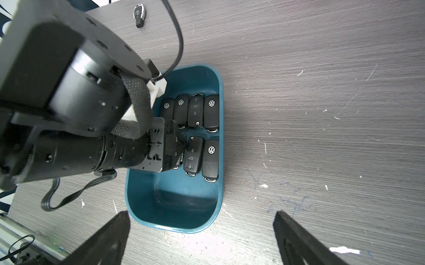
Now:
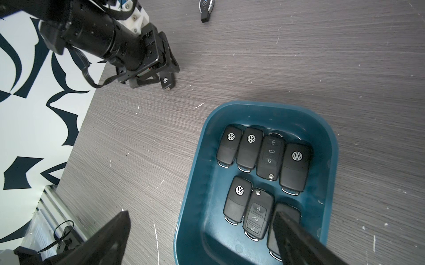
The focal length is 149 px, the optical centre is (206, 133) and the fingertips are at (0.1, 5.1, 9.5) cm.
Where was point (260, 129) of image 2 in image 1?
[188, 95]
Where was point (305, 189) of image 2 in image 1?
[219, 124]
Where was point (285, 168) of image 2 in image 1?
[206, 114]
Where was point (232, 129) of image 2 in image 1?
[166, 100]
